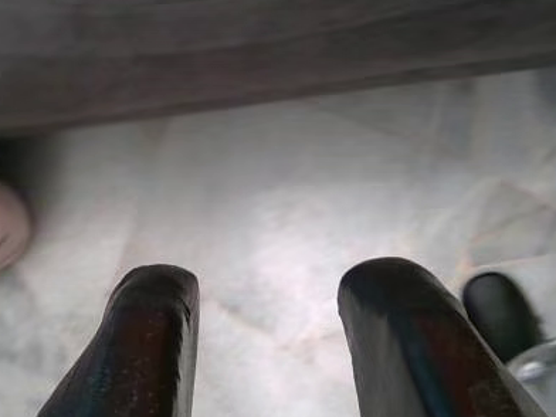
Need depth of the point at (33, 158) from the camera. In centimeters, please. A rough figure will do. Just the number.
85

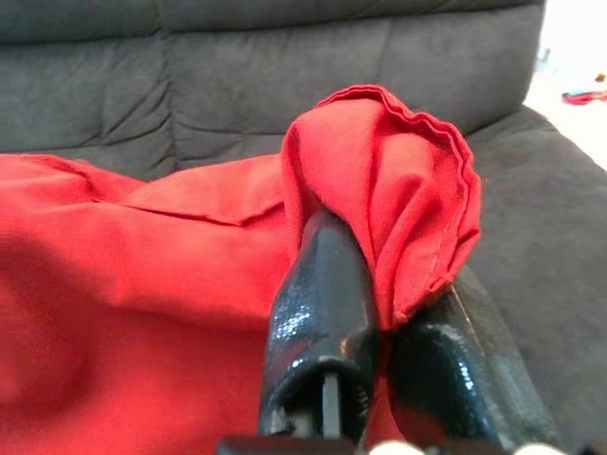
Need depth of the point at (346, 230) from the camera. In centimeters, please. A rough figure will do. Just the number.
7

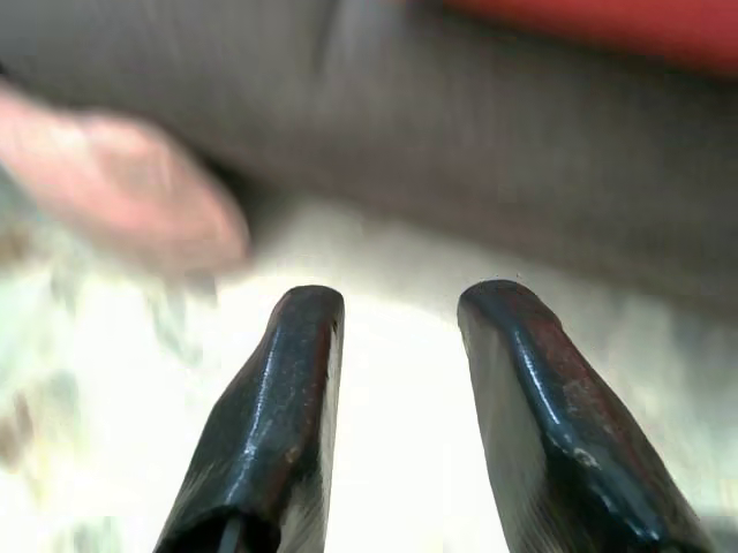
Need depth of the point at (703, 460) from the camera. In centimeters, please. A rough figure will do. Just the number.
58

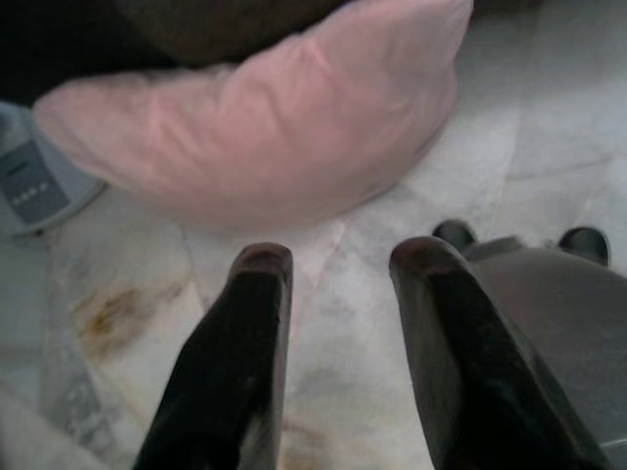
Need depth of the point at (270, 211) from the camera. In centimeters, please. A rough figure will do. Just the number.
49

